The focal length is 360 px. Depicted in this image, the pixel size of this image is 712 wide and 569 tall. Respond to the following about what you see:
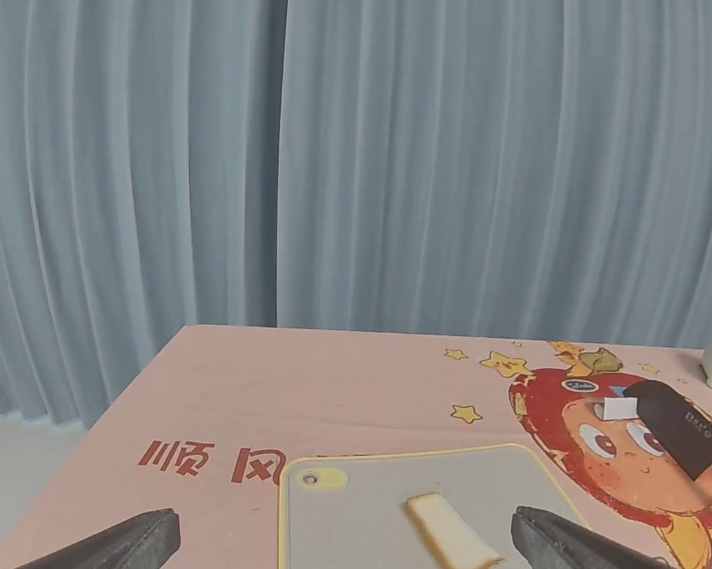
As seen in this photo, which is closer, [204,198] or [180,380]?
[180,380]

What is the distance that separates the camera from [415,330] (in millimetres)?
1149

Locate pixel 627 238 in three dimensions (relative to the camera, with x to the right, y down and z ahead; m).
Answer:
(0.950, -0.189, 1.110)

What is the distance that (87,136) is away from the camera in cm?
94.0

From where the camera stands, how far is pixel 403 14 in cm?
91.0

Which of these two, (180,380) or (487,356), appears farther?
(487,356)

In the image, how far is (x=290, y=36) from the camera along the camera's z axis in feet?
2.85

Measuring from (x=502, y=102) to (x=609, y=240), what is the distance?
59.4 centimetres

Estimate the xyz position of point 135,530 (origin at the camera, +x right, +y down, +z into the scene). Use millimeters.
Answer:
(-56, 61, 68)

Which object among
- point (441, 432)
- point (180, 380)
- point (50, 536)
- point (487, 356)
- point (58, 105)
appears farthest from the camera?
point (58, 105)

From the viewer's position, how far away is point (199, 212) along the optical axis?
1.01 m

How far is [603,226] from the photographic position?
3.491 feet

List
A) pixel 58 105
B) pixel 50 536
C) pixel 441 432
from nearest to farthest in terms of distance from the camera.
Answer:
pixel 50 536 → pixel 441 432 → pixel 58 105

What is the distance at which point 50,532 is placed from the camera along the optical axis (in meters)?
0.18

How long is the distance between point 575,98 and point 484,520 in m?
1.19

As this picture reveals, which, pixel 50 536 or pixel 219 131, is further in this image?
pixel 219 131

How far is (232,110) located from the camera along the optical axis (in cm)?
92.8

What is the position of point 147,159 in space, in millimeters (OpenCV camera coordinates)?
(-615, -395, 976)

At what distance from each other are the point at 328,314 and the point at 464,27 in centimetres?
94.3

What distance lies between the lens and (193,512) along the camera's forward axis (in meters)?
0.23

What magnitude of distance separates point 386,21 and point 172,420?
3.566ft

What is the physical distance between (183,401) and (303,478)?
0.615 feet

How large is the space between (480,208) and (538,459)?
853mm
